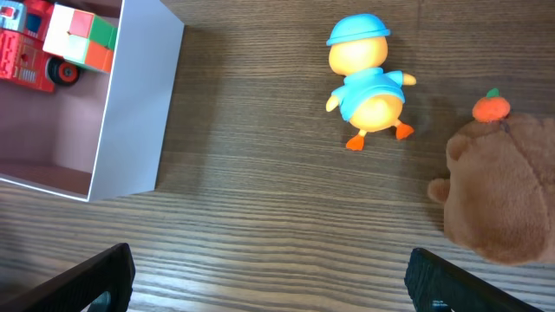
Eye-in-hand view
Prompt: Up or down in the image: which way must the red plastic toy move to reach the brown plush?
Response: down

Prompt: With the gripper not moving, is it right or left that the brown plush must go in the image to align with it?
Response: left

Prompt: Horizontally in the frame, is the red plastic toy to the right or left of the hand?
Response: left

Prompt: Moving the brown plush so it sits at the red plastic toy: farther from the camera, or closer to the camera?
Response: farther

